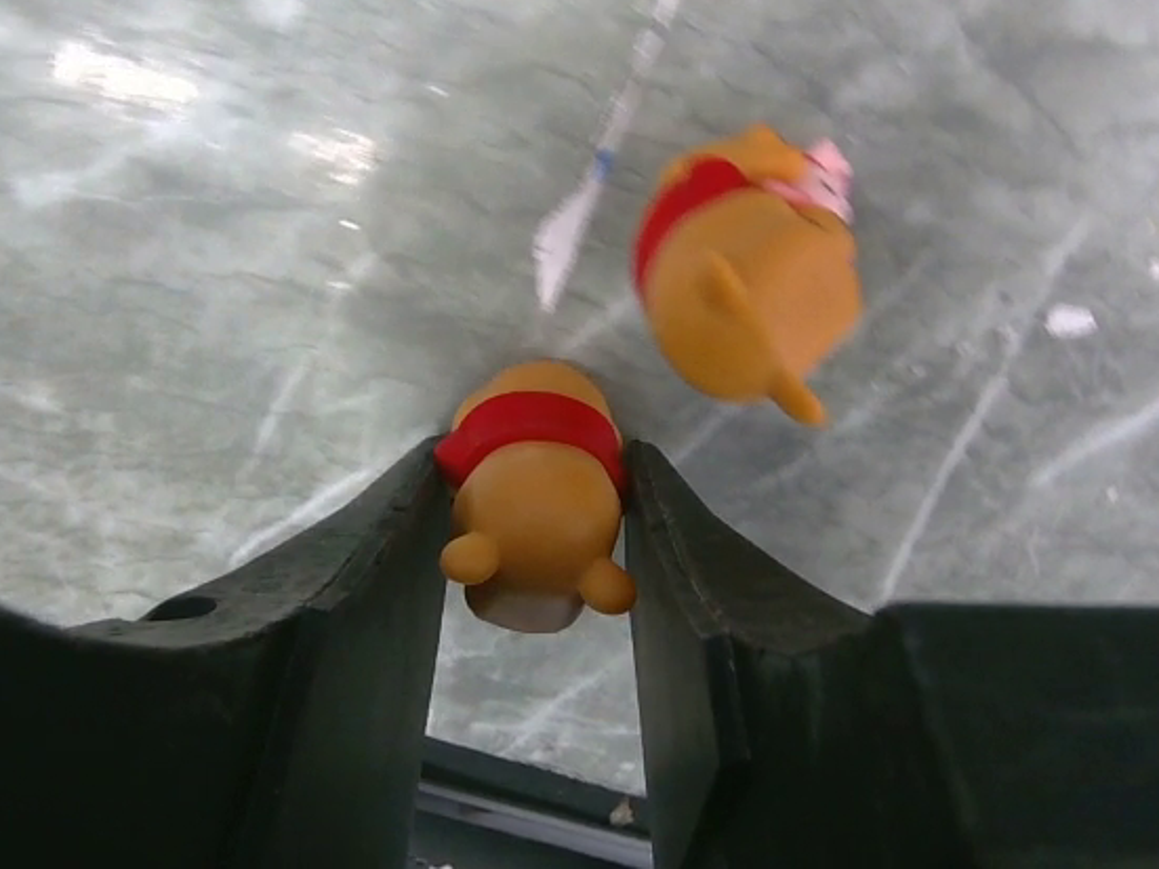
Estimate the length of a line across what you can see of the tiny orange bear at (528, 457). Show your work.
Actual span ≈ 4.3 cm
Endpoints: (521, 364), (541, 632)
Span in the image = √((541 − 521)² + (632 − 364)²) = 269 px
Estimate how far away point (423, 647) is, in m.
0.12
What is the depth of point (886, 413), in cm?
14.8
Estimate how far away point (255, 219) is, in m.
0.14
